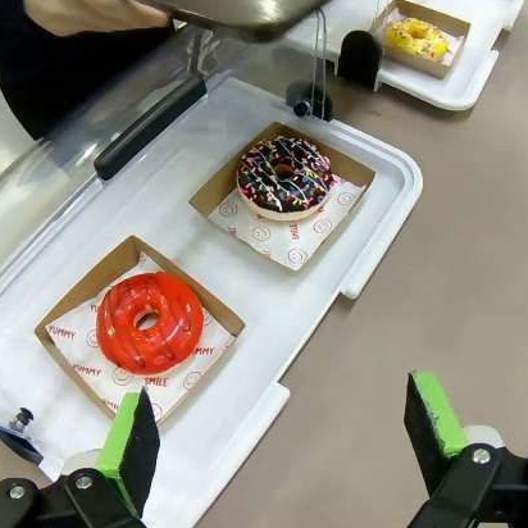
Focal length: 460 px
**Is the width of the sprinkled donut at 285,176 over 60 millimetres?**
Yep.

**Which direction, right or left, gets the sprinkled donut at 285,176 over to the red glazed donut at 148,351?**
Left.

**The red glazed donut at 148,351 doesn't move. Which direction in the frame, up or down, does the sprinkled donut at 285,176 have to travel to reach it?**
Down.

